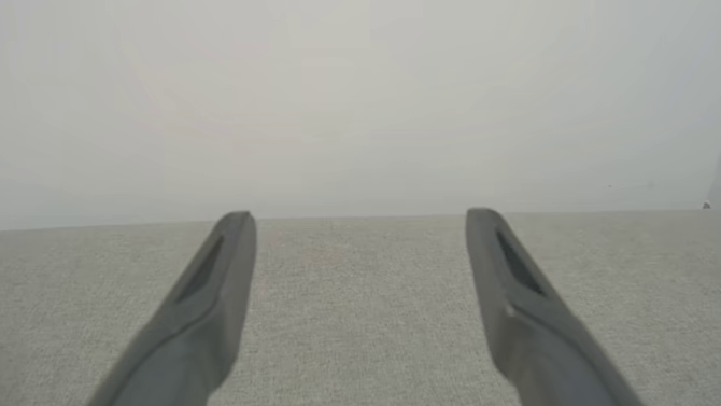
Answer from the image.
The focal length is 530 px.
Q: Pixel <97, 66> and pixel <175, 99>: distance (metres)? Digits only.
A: 0.082
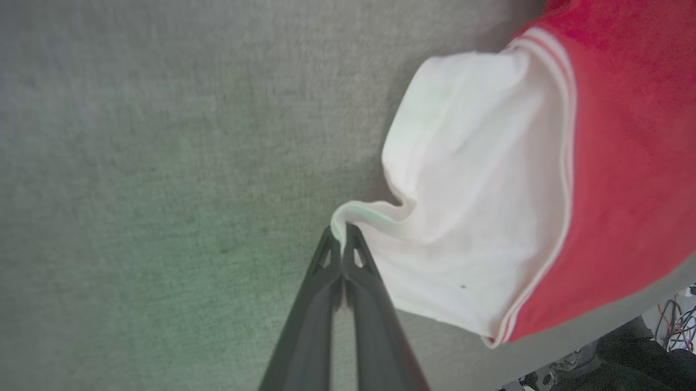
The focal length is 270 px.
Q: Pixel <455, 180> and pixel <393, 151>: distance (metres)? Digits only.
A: 0.030
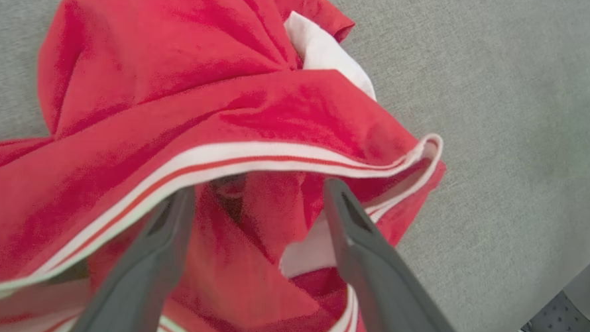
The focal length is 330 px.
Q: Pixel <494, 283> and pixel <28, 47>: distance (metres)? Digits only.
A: 0.334
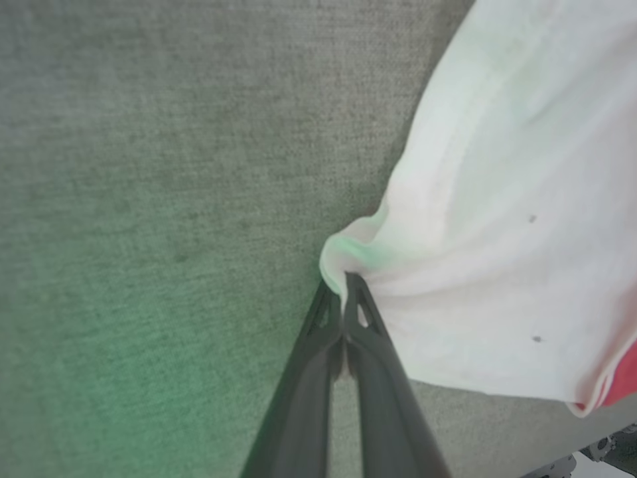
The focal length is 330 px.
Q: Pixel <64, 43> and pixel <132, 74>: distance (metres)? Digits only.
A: 0.013
